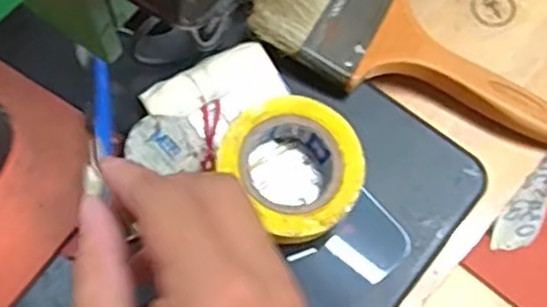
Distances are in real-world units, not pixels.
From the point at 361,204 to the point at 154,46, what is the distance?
12.9 centimetres

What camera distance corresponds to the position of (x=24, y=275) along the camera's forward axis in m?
0.30

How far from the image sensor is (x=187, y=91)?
328mm

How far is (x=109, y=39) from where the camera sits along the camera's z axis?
0.898ft

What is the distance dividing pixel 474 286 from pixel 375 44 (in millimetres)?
456

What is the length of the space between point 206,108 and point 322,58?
0.198 feet

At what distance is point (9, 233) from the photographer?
308mm

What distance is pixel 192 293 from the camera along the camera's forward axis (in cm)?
21.0

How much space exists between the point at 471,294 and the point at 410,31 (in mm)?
441

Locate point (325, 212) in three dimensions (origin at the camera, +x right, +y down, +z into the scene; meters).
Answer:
(0.022, 0.026, 0.298)

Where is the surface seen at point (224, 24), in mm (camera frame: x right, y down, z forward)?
(-24, -61, 333)

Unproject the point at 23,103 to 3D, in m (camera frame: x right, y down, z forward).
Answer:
(-0.125, -0.025, 0.336)

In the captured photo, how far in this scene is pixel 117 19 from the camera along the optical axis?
0.891ft

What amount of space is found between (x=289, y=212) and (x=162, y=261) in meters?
0.09

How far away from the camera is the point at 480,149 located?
14.23 inches

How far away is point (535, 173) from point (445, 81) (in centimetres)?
6.8

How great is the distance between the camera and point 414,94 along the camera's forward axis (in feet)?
1.19

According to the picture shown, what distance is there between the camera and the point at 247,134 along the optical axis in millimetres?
304
